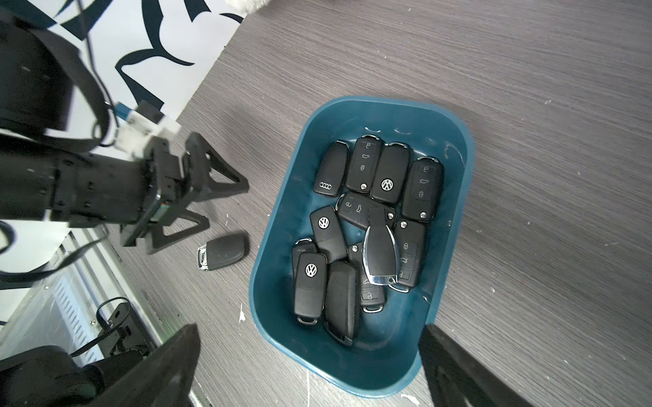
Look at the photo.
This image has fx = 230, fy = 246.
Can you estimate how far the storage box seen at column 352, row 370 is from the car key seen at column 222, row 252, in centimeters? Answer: About 21.2 centimeters.
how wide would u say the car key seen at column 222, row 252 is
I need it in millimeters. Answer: About 40 millimeters.
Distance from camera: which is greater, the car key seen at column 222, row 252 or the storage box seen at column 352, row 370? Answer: The car key.
